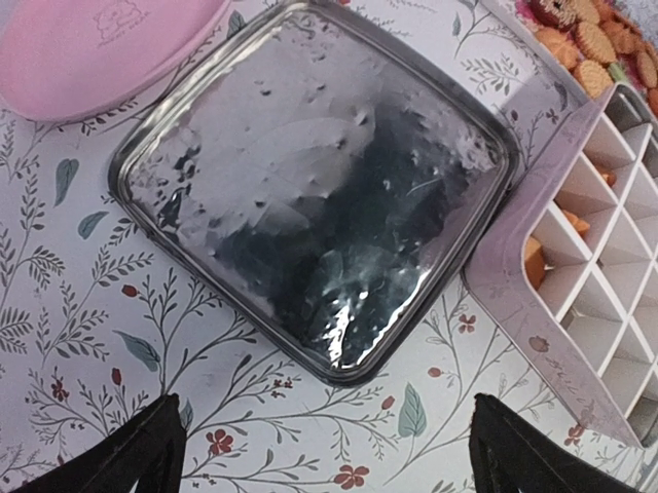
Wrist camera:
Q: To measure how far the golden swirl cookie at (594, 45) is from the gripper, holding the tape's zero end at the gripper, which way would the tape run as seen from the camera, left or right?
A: right
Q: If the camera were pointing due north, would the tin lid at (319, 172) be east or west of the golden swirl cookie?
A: west
